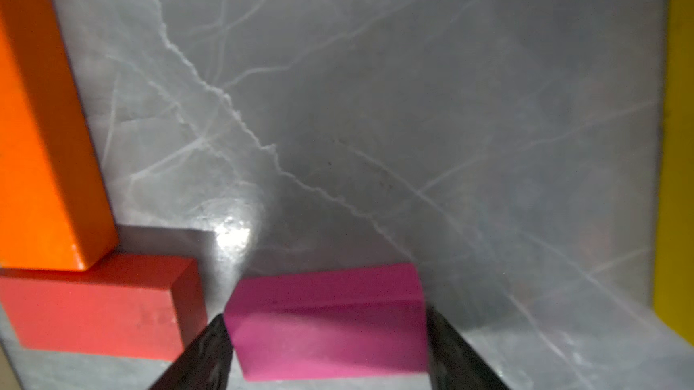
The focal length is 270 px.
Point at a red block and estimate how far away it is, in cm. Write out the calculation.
Position in the image: (97, 311)
Edge pixels: (98, 354), (100, 262)
Apparent size = sqrt((100 - 98)^2 + (354 - 262)^2) = 92 px
True size: about 3.1 cm
Distance = focal length * true size / apparent size = 270 * 3.1 / 92 = 9.1 cm
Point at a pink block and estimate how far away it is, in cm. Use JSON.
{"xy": [323, 332], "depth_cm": 8.3}
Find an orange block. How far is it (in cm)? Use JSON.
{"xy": [13, 106], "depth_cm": 6.7}
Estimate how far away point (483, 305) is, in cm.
9.1
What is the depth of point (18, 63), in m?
0.065
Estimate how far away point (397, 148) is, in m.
0.077
